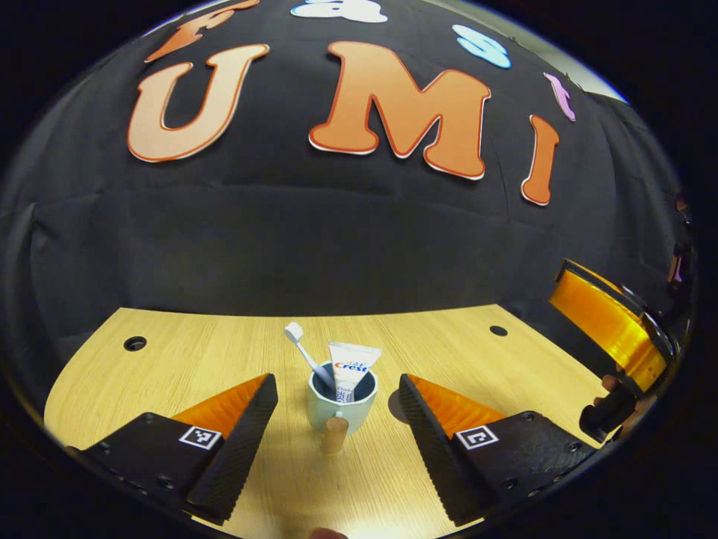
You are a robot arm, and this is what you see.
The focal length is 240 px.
- Tell me the distance between the light wooden desktop seen at (191,352) and the white toothpaste tube seen at (350,367). [m] Tell me briefly.
- Looks like 0.366 m.
- Where along the depth axis is the white toothpaste tube seen at (350,367), counting from the camera in m? Tell me briefly.
- Roughly 0.210 m.
- camera to the pale blue-green ceramic cup seen at (342,406) distance pls
[m] Tell me briefly.
- Estimated at 0.209 m.
- does the light wooden desktop seen at (191,352) exceed 0.2 m in distance from the camera
(yes/no)
- yes
- Find the distance between the pale blue-green ceramic cup seen at (342,406) and pixel (491,361). [m] Tell me briefly.
- About 0.411 m apart.
- Give me the range from the camera to pixel (416,118). [m] Tell me briefly.
- Somewhere near 0.371 m.
- Where along the depth axis is pixel (419,394), counting from the camera in m? Tell me briefly.
- Depth: 0.113 m.
- What depth does the camera see pixel (491,361) at in m? Tell me briefly.
- I'd estimate 0.451 m.
